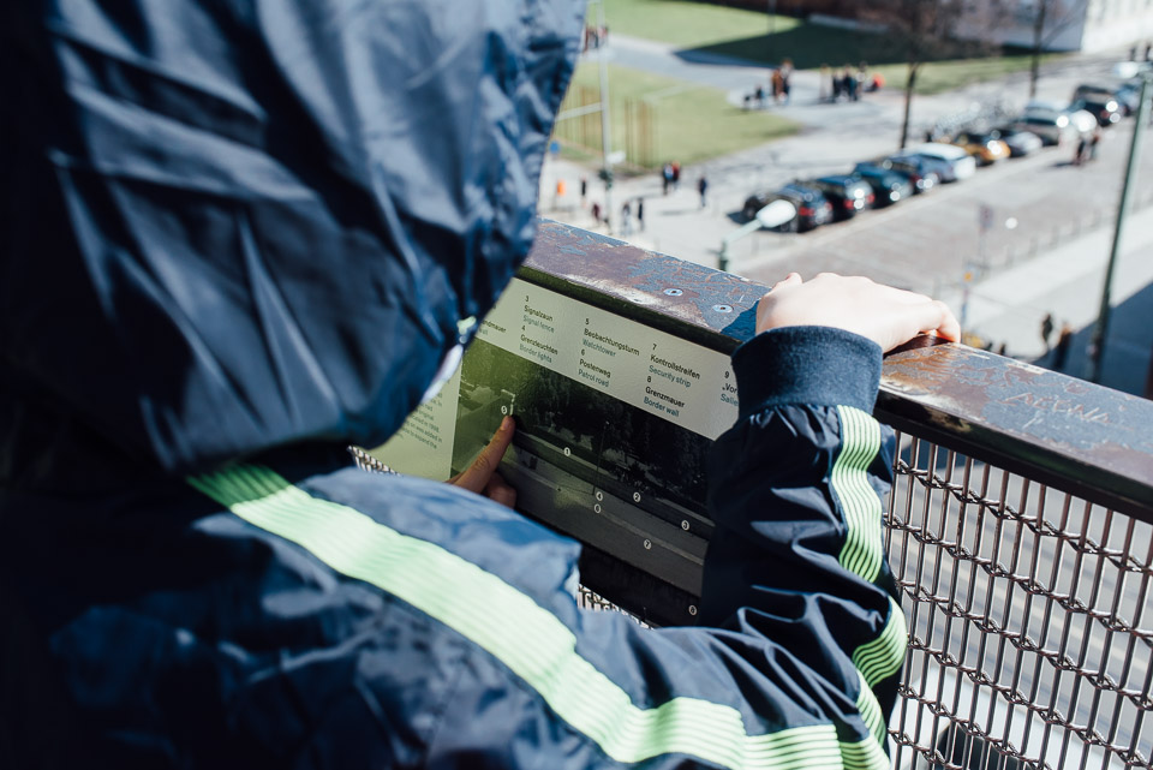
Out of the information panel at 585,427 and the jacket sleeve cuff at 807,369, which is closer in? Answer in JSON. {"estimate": "jacket sleeve cuff"}
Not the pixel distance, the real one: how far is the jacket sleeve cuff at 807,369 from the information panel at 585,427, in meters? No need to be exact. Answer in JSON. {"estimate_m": 0.33}
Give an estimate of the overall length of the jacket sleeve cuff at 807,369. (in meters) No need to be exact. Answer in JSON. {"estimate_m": 0.08}
